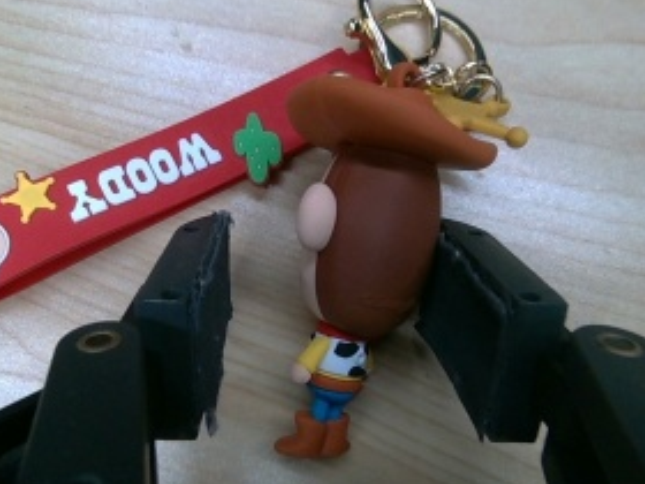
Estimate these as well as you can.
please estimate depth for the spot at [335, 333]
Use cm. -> About 8.6 centimetres
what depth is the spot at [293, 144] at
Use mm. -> About 112 millimetres
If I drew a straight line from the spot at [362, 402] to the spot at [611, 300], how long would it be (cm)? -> About 6.0 centimetres
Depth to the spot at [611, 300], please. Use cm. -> About 11.6 centimetres
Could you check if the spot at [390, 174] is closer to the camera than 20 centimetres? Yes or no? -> Yes
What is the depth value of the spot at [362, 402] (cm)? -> About 10.8 centimetres
